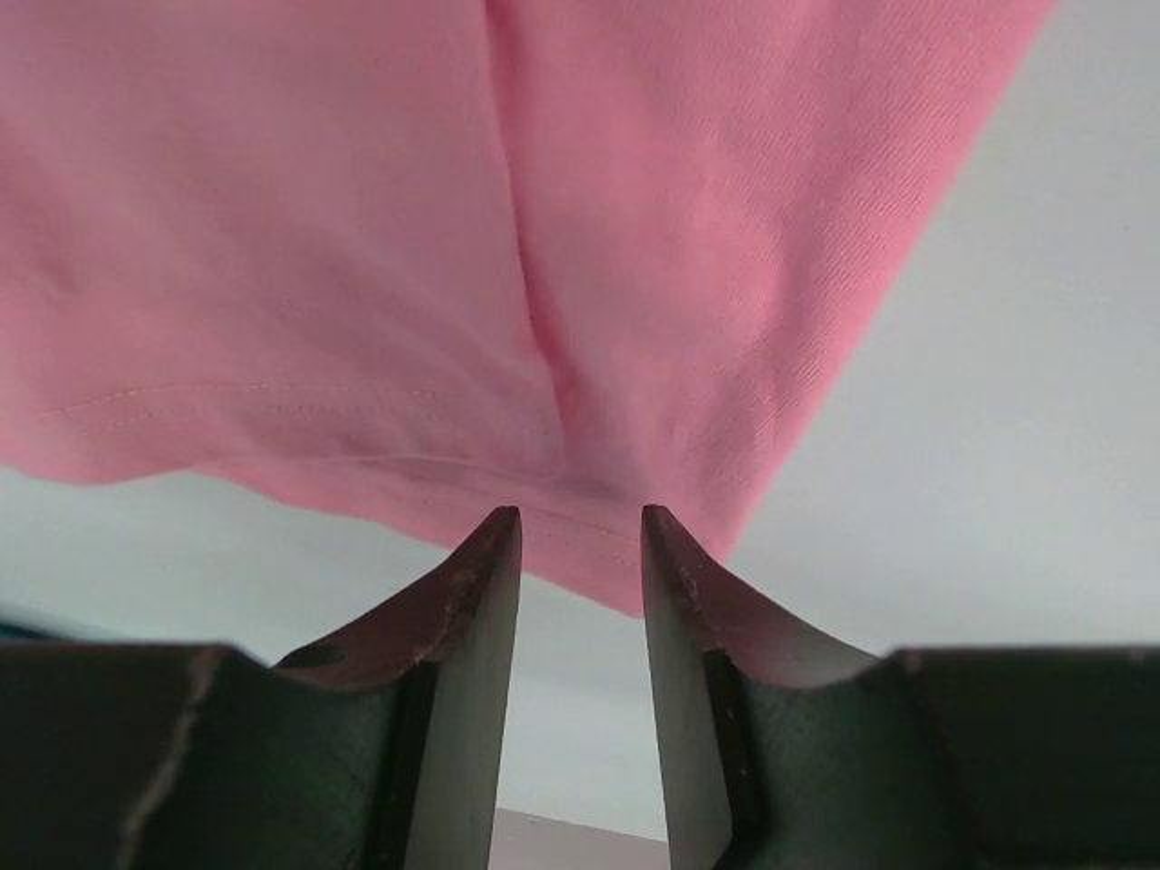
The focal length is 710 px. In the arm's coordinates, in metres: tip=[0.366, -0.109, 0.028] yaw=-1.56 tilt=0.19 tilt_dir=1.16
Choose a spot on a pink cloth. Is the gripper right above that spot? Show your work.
Pink cloth: at (412, 267)
Going straight down, the gripper lands at: (586, 482)
Error right in the image ≈ -0.028 m
Error up in the image ≈ 0.055 m
Image right, in the arm's axes = (cos(yaw), sin(yaw)) = (cos(-1.56), sin(-1.56)) = (0.011, -1.000)
Image up, in the arm's axes = (-sin(yaw), cos(yaw)) = (1.000, 0.011)
Move = error right · image right + error up · image up = -0.028 · (0.011, -1.000) + 0.055 · (1.000, 0.011) = (0.055, 0.029) m
Target = tip + move = (0.366, -0.109) + (0.055, 0.029) = (0.421, -0.080) m
Distance to move = √(0.055² + 0.029²) = 0.062 m
Lined up (within 0.02 m)? 0.062 ≥ 0.02, so no
